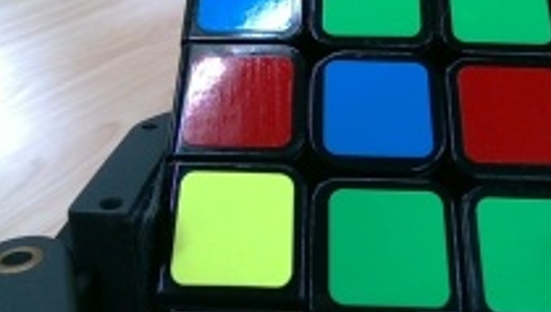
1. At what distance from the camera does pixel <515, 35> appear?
8.8 cm
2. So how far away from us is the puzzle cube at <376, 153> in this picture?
8.1 cm
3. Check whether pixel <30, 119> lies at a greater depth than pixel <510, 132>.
yes
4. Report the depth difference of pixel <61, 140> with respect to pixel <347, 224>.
21.8 cm
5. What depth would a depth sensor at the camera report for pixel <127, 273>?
7.4 cm
